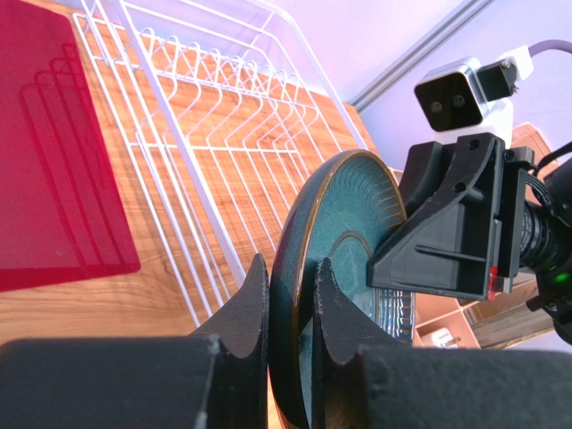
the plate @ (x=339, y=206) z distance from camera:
166 millimeters.
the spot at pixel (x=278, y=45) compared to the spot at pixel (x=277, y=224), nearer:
The spot at pixel (x=277, y=224).
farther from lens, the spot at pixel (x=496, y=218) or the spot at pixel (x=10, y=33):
The spot at pixel (x=10, y=33).
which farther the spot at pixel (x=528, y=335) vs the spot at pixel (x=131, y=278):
The spot at pixel (x=528, y=335).
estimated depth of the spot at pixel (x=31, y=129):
345 millimeters.
